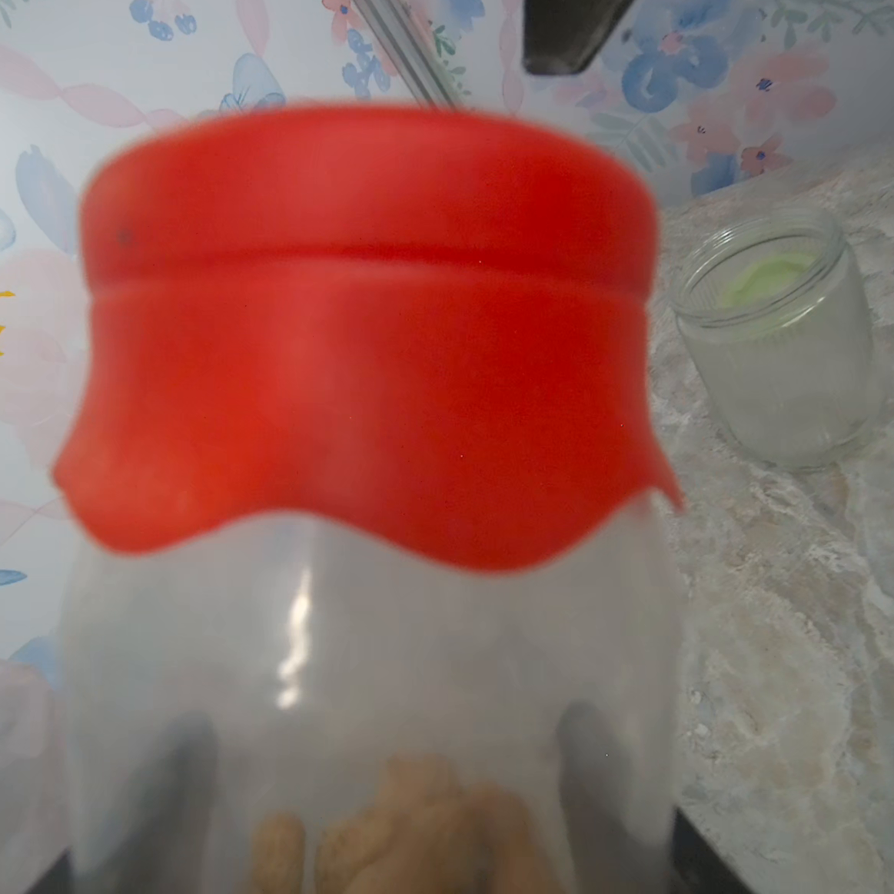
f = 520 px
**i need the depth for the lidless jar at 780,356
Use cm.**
26 cm

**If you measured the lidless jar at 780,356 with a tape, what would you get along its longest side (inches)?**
6 in

